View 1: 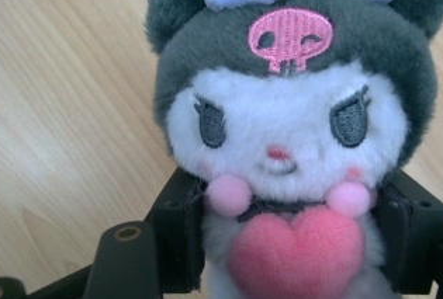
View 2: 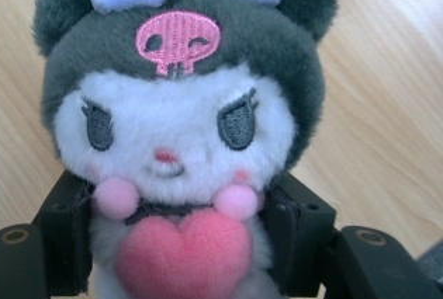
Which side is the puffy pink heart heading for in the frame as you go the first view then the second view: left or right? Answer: left
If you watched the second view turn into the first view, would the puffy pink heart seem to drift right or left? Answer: right
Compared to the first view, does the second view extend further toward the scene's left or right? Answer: right
